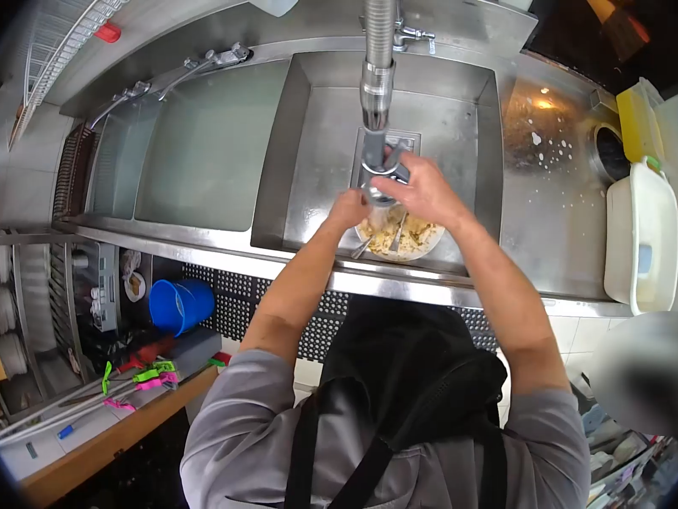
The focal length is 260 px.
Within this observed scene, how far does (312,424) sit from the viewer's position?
209mm

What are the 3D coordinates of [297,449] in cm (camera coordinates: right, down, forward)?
(-3.8, 17.0, 17.9)

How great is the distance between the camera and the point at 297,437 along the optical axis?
193mm

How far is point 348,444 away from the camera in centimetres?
18.8

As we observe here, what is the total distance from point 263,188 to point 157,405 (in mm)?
1255

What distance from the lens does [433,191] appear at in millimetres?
315

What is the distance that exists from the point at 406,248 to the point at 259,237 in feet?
1.28

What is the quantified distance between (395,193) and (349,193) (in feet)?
0.62

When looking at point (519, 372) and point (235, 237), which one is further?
point (235, 237)

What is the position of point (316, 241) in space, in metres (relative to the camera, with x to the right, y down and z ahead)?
(-0.039, -0.022, 0.454)

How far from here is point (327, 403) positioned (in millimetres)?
238

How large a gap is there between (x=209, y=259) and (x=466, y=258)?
0.53 metres

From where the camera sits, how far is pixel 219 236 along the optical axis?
0.59m

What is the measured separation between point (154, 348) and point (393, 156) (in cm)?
149.3

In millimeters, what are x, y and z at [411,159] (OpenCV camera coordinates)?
(96, -126, 322)

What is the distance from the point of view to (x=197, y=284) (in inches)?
59.95

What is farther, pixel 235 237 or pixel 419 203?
pixel 235 237

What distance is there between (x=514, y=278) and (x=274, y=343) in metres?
0.33

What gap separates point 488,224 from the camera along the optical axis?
58.0 centimetres

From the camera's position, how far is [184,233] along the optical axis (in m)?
0.61
